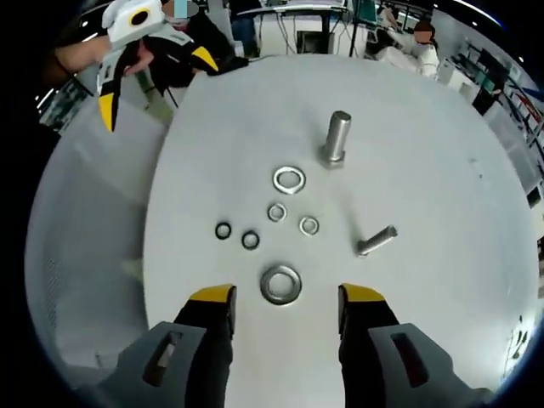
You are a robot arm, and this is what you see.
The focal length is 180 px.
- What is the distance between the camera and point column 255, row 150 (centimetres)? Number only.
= 21.2
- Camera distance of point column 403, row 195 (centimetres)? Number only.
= 17.6
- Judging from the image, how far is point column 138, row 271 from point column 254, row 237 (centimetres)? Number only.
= 16.6
